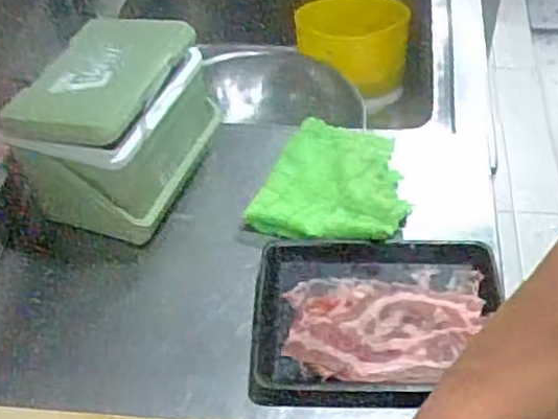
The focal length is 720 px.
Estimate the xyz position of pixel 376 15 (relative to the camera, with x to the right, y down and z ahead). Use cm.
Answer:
(17.2, -34.3, 126.1)

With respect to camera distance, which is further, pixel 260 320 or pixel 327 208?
pixel 327 208

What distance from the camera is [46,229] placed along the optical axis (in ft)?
2.382

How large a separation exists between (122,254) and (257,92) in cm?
64.1

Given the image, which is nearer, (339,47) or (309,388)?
(309,388)

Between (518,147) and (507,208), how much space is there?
0.233 meters

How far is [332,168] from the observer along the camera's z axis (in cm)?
77.5

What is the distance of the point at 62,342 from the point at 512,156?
57.21 inches

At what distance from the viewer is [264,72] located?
1310 mm

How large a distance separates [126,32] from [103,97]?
0.102 meters

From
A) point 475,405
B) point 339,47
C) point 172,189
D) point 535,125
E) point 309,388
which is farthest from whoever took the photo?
point 535,125

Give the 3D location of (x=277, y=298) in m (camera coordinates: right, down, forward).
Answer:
(-0.001, 0.084, 0.673)

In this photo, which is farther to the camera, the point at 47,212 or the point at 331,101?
the point at 331,101

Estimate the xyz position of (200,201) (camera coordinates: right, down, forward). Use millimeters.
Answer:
(-83, -9, 760)

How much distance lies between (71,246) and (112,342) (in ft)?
0.344

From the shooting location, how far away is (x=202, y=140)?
768mm

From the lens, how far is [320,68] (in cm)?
131.1

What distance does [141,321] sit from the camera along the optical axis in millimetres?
712

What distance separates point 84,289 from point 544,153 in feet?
4.818

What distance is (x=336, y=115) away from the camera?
1333mm

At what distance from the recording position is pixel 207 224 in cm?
75.0

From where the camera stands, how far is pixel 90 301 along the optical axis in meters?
0.710

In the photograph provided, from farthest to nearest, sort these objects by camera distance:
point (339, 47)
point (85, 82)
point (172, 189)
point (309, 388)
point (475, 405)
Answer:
1. point (339, 47)
2. point (172, 189)
3. point (85, 82)
4. point (309, 388)
5. point (475, 405)
